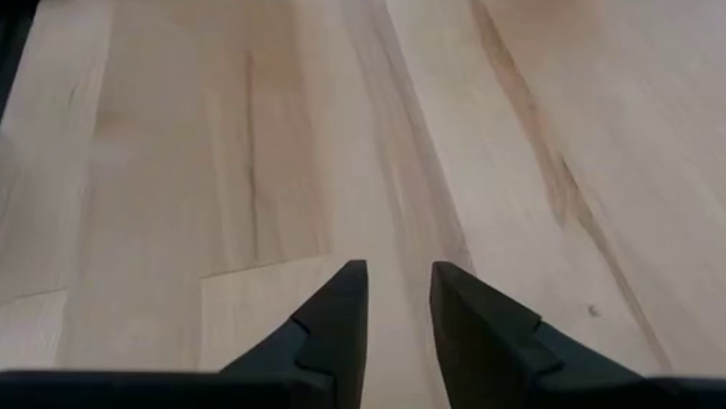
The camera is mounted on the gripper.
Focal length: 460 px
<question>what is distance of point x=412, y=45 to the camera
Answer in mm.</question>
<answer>205</answer>
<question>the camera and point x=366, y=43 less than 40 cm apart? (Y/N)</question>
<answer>Y.</answer>
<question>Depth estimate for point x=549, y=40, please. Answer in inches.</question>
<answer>8.0</answer>
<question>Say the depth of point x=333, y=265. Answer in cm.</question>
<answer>15.4</answer>
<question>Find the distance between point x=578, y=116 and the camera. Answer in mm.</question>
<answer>181</answer>
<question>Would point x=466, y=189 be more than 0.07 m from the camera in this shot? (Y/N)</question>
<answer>Y.</answer>
